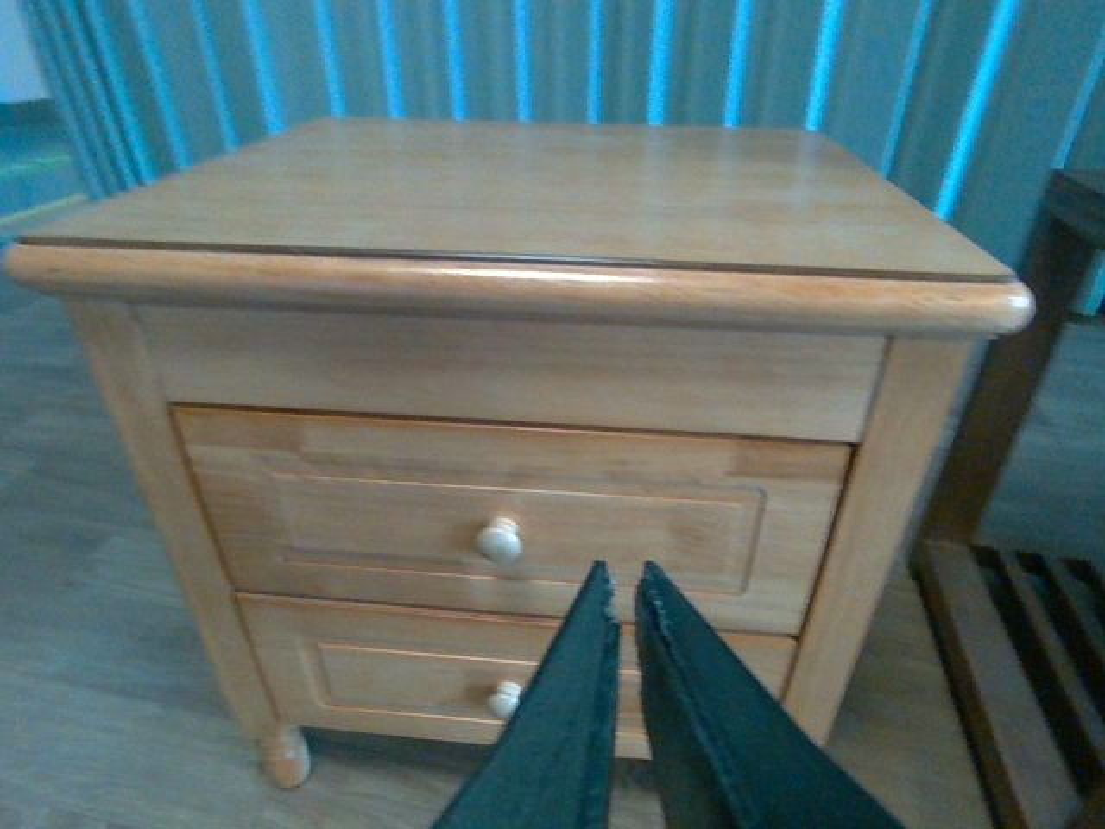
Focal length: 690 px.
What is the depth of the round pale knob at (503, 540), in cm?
39.9
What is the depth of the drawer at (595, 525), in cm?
40.2
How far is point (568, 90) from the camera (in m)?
1.455
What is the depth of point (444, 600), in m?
0.440
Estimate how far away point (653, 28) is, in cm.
136.4
